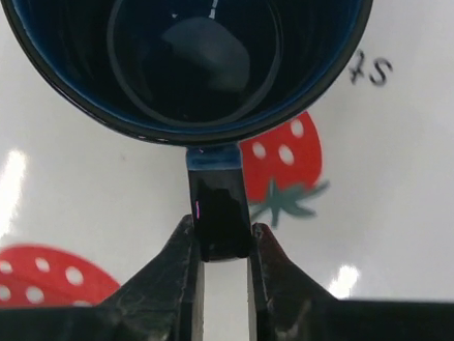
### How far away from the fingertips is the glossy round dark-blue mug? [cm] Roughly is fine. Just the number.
7

